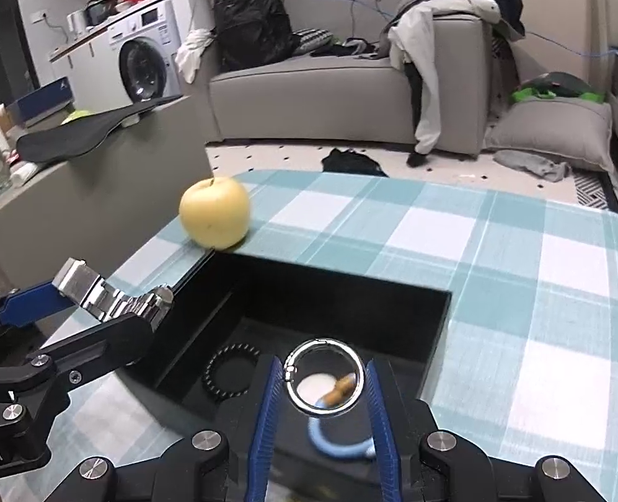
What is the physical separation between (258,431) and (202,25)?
209.8cm

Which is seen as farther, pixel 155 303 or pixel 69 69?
pixel 69 69

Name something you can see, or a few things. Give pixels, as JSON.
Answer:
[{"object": "black bead bracelet", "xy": [232, 369]}, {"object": "silver ring", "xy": [294, 372]}, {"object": "light blue bangle", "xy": [336, 449]}]

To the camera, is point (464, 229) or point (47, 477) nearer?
point (47, 477)

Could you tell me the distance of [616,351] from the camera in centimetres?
21.3

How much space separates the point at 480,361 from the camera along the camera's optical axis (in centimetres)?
24.1

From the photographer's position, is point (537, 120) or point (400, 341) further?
point (537, 120)

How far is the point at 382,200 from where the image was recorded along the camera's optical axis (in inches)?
17.13

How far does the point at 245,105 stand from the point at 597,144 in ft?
4.580

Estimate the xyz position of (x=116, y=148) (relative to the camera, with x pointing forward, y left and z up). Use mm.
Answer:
(438, 249, 134)

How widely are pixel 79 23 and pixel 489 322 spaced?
10.237ft

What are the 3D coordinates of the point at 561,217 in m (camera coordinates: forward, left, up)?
(0.354, -0.277, 0.040)

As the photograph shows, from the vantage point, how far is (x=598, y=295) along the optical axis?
25.9cm

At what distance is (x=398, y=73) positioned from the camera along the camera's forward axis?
3.771ft

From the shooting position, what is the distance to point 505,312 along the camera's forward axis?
27.1 centimetres

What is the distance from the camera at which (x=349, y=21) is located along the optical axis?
1585 mm

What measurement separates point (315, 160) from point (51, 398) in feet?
4.578

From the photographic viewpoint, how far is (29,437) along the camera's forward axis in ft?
0.250
